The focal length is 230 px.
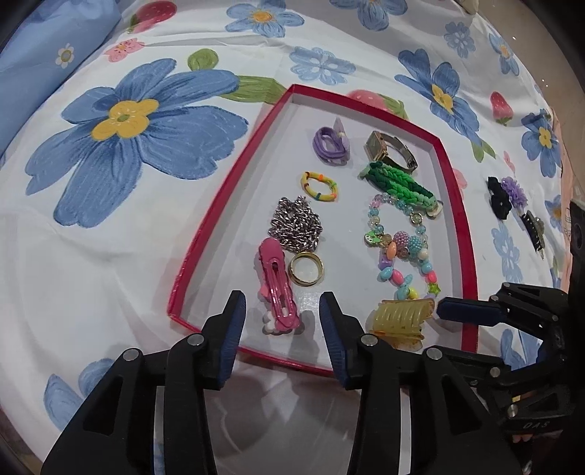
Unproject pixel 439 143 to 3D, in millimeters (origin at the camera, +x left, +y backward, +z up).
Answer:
(-211, -229, 131)

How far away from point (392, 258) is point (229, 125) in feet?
0.628

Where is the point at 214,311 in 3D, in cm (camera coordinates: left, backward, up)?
(4.2, -12.9, -4.4)

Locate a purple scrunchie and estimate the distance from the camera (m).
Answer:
(330, 144), 0.211 m

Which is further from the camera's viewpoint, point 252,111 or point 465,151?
point 465,151

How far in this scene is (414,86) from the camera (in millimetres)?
329

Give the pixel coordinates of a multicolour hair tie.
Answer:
(318, 187)

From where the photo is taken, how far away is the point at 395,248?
0.157m

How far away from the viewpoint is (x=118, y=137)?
0.168m

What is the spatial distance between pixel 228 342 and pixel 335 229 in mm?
121

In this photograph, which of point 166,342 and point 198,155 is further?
point 198,155

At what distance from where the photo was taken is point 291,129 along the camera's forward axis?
220 millimetres

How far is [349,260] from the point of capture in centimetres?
16.2

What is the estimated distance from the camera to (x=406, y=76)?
0.330 metres

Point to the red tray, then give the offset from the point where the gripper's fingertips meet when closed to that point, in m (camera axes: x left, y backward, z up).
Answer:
(227, 204), offset (0.039, -0.027, 0.060)

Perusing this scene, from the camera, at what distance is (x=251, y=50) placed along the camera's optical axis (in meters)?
0.268

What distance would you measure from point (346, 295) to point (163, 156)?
0.185 m

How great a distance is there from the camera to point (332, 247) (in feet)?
0.542

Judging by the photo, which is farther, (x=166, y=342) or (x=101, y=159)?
(x=101, y=159)

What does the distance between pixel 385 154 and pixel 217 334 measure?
0.220 m

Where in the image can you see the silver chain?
[296,227]

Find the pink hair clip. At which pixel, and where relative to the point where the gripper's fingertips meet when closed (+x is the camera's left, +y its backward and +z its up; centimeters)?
(276, 283), offset (0.3, -0.8, 0.8)

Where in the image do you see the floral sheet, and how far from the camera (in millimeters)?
(90, 255), 117 millimeters
